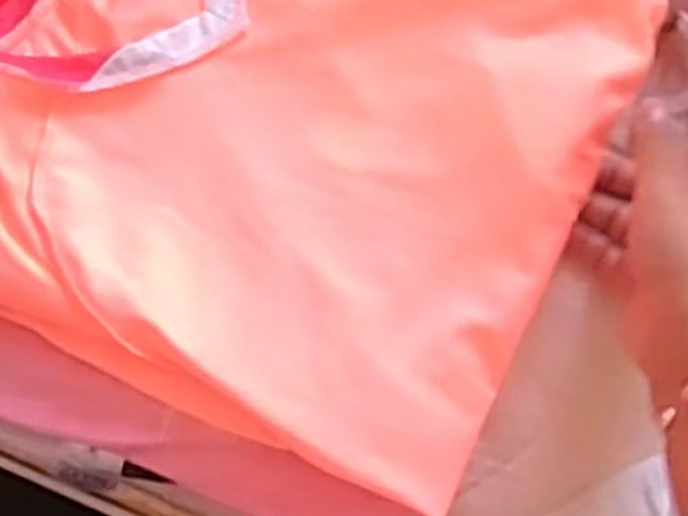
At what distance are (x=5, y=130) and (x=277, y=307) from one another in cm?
16.3

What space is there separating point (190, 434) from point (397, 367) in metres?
0.105

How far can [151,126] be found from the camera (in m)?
0.471

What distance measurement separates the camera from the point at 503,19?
466mm

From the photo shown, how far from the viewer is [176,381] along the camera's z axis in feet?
1.497

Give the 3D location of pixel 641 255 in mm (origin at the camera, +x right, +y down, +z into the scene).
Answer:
(133, -3, 433)

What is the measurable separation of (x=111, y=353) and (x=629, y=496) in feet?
0.857

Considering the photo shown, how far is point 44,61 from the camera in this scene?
465 millimetres

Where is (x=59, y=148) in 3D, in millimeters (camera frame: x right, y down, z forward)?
(-143, -56, 460)

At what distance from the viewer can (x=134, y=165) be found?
18.34 inches

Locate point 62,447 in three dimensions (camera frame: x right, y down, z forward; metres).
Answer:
(-0.147, 0.096, 0.497)

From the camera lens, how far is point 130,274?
0.452 metres

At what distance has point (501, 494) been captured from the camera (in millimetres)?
502

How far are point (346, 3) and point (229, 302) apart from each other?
166mm

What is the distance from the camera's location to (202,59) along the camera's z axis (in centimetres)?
47.9

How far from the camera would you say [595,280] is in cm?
49.9

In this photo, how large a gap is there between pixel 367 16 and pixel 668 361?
21.9cm

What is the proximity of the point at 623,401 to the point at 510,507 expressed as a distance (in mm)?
78
